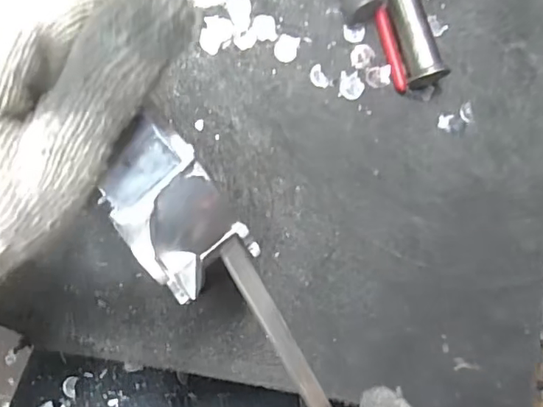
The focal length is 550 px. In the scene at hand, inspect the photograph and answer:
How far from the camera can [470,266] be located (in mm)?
363

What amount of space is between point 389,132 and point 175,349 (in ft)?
0.646

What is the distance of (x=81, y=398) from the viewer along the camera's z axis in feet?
1.214

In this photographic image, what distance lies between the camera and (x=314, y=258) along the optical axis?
35.0 cm

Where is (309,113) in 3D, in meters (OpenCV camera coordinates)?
(0.023, -0.056, 0.371)

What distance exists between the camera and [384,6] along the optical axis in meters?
0.387

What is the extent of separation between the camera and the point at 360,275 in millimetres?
354

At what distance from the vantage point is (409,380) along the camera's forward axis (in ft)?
1.121

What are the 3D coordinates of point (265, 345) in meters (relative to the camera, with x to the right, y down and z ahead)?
(-0.004, 0.087, 0.330)

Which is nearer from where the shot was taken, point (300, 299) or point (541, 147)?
point (300, 299)

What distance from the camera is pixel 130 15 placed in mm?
162

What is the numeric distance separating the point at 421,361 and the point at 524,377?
66mm

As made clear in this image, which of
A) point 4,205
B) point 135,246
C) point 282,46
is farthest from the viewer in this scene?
point 282,46

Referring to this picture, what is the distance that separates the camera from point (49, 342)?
0.305 meters

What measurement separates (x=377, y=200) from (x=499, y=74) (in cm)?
12.5

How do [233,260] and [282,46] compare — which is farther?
[282,46]

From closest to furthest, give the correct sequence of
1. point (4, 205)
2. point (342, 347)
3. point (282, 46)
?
point (4, 205), point (342, 347), point (282, 46)

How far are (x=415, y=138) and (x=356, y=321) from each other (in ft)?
0.415

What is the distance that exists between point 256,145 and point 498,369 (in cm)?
20.7

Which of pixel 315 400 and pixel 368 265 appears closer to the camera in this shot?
pixel 315 400

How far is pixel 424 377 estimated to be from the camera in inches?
13.57

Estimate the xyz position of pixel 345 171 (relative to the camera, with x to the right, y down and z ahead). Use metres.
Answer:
(0.046, -0.019, 0.367)
